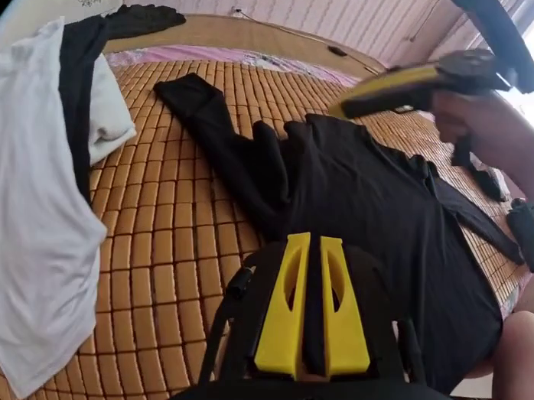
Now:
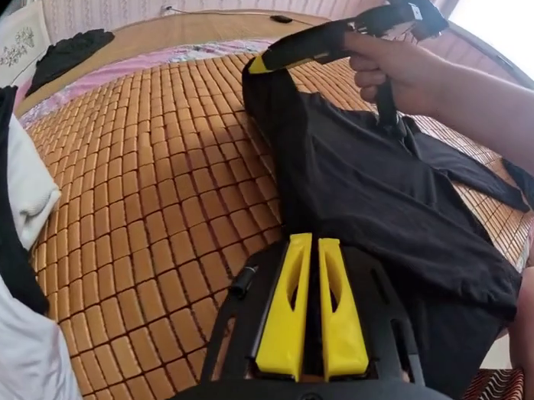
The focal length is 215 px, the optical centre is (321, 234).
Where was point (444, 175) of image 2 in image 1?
[453, 215]
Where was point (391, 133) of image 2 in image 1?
[415, 172]
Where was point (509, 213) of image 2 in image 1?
[504, 261]
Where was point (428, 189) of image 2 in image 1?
[438, 224]
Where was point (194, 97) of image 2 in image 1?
[263, 100]
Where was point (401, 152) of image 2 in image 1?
[420, 189]
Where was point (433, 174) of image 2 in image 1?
[443, 212]
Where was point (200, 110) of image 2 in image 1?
[267, 112]
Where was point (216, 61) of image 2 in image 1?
[280, 75]
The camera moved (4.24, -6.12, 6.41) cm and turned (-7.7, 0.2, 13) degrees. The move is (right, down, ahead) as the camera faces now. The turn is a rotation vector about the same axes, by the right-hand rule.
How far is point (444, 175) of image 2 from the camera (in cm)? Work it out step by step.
In image 1: (453, 215)
Lens distortion: too large to triangulate
Estimated depth ≈ 41.9 cm
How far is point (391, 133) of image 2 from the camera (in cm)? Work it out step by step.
In image 1: (415, 172)
Lens distortion: too large to triangulate
Estimated depth ≈ 44.4 cm
